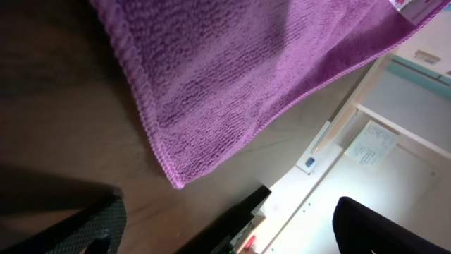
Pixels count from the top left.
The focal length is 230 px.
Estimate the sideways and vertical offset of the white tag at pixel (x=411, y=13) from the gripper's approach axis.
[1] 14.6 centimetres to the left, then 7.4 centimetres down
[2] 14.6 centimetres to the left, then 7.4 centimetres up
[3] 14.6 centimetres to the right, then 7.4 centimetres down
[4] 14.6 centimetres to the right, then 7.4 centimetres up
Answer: [4] 14.6 centimetres to the right, then 7.4 centimetres up
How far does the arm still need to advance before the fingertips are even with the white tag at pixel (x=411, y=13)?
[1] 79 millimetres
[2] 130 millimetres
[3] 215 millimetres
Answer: [2] 130 millimetres
